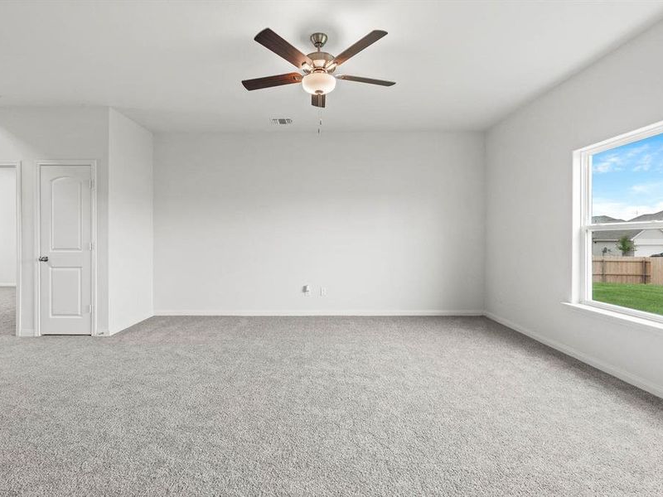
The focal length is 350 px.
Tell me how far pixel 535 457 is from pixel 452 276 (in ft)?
12.4

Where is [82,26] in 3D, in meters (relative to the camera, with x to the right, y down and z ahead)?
(-1.93, -1.72, 2.60)

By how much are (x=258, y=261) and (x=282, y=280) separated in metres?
0.49

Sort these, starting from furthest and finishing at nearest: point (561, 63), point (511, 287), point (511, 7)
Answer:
point (511, 287) → point (561, 63) → point (511, 7)

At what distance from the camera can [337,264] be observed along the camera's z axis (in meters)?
5.49

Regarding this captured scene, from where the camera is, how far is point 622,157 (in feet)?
10.9

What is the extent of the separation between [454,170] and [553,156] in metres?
1.66

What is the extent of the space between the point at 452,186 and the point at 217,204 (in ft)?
12.2

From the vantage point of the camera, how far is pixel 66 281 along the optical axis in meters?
4.19

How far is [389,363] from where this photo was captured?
3347 mm

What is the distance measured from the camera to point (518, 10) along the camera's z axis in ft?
8.35

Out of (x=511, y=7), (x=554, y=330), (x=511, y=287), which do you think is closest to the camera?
(x=511, y=7)

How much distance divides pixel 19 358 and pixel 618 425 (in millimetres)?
5055

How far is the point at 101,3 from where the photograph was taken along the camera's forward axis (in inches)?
92.7

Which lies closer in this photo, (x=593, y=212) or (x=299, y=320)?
(x=593, y=212)

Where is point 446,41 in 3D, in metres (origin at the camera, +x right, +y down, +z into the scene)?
(0.95, -1.73, 2.94)

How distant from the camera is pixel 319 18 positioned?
257 cm

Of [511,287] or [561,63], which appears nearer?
[561,63]

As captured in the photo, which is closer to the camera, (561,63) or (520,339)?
(561,63)

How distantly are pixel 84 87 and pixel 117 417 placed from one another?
342 cm

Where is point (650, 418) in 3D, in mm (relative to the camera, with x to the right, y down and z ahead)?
(2070, 1110, 2352)

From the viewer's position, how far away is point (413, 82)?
3.71 metres

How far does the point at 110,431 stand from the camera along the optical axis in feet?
6.75
